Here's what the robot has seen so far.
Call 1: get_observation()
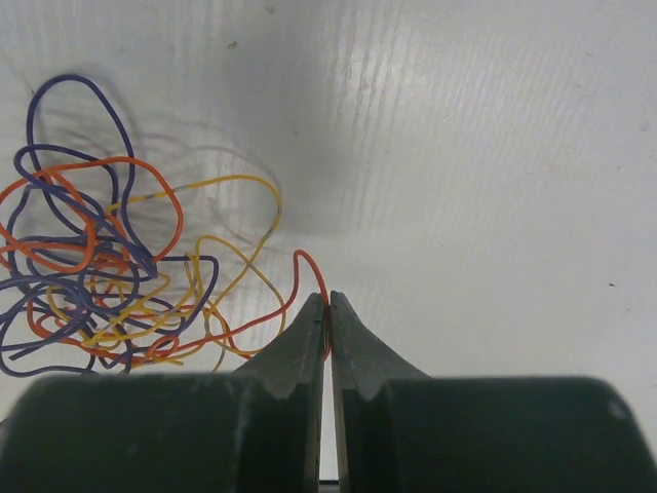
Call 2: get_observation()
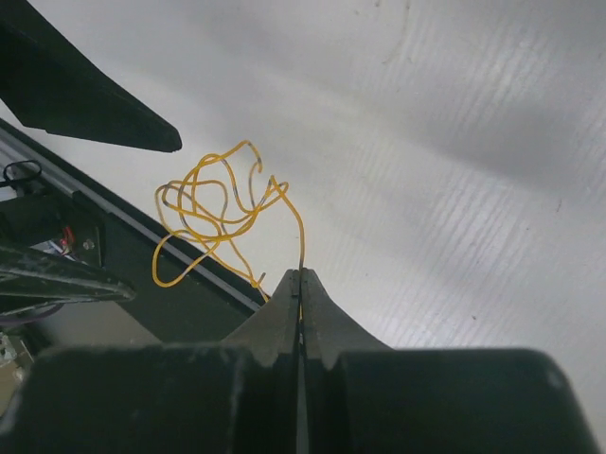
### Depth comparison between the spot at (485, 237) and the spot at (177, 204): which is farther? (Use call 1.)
spot at (485, 237)

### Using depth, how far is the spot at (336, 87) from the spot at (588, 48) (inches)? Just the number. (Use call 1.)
3.7

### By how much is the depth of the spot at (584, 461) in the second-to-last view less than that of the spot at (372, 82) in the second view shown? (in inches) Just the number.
7.2

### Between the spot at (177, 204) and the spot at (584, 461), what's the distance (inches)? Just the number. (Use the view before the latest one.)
6.0

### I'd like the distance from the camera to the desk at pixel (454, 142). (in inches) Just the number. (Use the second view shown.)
7.8

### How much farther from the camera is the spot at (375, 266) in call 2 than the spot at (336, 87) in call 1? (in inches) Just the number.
4.4

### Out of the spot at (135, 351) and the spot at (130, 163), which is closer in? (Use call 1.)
spot at (130, 163)

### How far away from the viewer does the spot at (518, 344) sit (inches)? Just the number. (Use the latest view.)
8.6

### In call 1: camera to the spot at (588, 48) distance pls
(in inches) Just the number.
5.7

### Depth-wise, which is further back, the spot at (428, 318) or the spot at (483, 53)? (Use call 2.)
spot at (428, 318)

